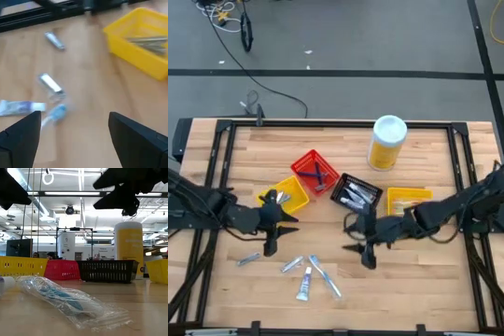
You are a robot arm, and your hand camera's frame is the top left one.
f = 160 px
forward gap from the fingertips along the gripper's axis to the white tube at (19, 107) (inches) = 7
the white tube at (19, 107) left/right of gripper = left
